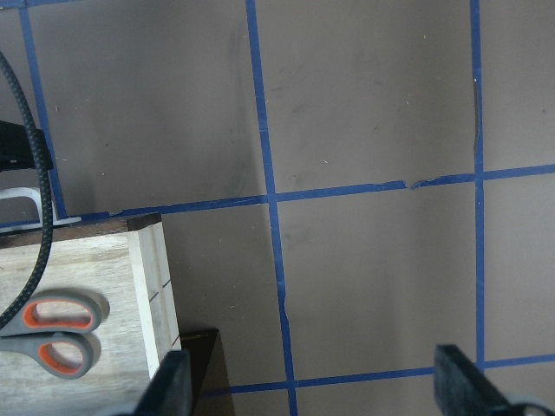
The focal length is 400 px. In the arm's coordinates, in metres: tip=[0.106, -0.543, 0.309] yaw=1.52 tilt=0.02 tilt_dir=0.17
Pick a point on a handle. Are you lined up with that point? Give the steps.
Handle: at (45, 348)
Spot straight below the gripper: (290, 226)
Error right in the image ≈ -0.225 m
Error up in the image ≈ -0.086 m
Image right, in the arm's axes = (cos(yaw), sin(yaw)) = (cos(1.52), sin(1.52)) = (0.051, 0.999)
Image up, in the arm's axes = (-sin(yaw), cos(yaw)) = (-0.999, 0.051)
Move = error right * image right + error up * image up = -0.225 * (0.051, 0.999) + (-0.086) * (-0.999, 0.051) = (0.074, -0.229) m
Target = tip + move = (0.106, -0.543) + (0.074, -0.229) = (0.180, -0.772) m
Distance to move = sqrt(0.074^2 + (-0.229)^2) = 0.241 m
Lined up (within 0.02 m)? 0.241 >= 0.02, so no
